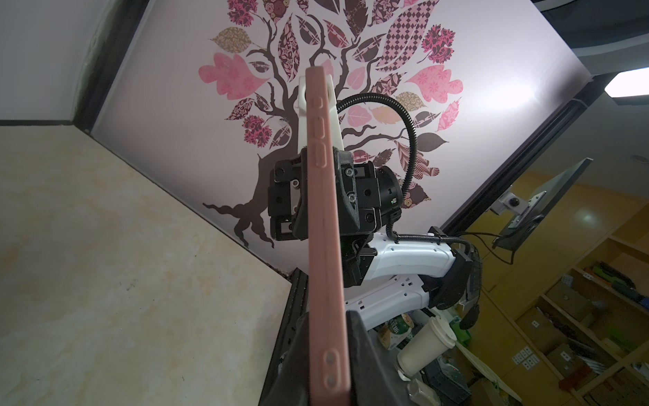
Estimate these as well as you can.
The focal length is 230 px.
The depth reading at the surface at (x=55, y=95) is 23 inches.
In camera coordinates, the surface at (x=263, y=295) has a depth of 24 inches.
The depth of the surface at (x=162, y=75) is 25 inches.
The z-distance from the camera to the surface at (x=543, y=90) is 24 inches.
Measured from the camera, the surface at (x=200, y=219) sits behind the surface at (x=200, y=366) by 10 inches.
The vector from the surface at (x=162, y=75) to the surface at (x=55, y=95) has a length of 10 inches.
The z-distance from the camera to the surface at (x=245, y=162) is 27 inches.
